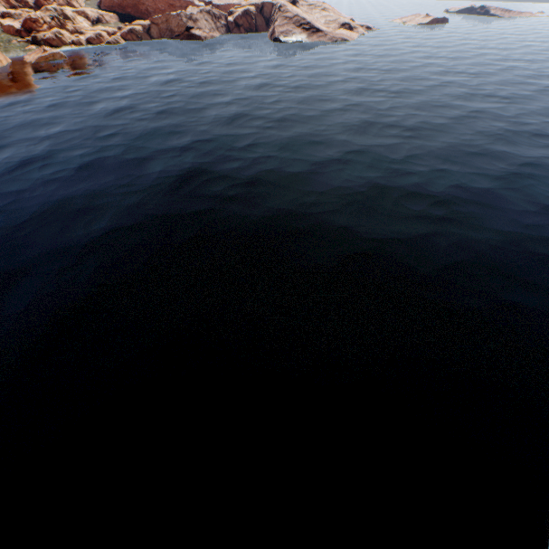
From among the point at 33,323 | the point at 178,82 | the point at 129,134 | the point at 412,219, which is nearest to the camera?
the point at 33,323

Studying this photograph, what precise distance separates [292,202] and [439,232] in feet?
43.7

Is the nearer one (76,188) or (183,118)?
(76,188)

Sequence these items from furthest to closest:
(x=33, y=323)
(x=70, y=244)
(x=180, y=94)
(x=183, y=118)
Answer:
1. (x=180, y=94)
2. (x=183, y=118)
3. (x=70, y=244)
4. (x=33, y=323)

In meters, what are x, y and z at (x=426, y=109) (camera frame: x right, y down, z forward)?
(25.69, -27.91, 48.72)

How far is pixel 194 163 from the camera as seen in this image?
3410cm

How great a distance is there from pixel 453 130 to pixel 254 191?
3309 centimetres

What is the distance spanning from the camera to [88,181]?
31.0m

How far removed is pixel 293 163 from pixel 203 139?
1391 cm

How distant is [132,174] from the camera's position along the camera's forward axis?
32.2 meters

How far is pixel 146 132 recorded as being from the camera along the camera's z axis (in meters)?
41.0

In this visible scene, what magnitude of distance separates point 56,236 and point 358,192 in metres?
28.0

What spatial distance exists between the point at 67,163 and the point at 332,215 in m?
31.7

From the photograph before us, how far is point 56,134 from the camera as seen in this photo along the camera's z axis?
132 feet

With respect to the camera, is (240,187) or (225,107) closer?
(240,187)

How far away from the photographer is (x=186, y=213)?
26752mm

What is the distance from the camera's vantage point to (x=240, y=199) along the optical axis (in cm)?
2860

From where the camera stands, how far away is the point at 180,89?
57.5 metres

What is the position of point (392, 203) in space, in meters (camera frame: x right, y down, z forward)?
(11.54, -6.91, 28.16)

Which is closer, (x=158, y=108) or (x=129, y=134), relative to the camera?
(x=129, y=134)

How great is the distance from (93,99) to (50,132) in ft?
52.9

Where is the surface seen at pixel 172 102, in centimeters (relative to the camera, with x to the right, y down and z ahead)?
(-1818, -3064, 5100)

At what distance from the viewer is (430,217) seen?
26568 millimetres
